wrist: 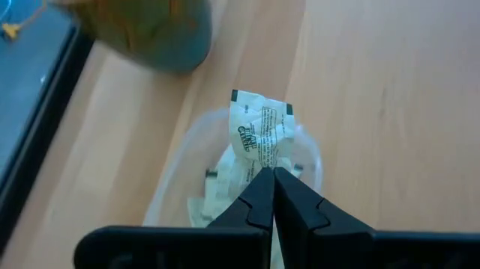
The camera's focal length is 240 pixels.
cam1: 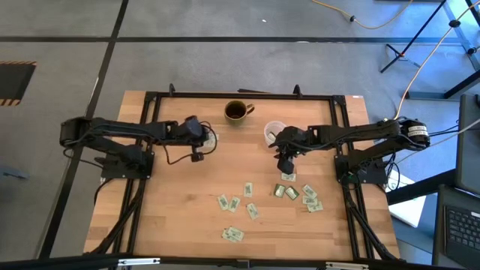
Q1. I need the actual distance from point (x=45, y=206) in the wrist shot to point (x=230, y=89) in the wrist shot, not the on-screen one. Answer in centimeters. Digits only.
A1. 21.7

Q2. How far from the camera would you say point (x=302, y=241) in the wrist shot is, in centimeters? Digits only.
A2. 6.3

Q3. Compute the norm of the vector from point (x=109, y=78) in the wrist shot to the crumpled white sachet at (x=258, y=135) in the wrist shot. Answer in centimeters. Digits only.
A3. 22.2

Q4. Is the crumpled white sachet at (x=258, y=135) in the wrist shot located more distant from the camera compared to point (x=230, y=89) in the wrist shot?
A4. No.

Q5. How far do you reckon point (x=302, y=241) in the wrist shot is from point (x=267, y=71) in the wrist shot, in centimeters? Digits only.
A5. 17.5

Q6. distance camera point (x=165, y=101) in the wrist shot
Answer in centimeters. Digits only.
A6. 23.7

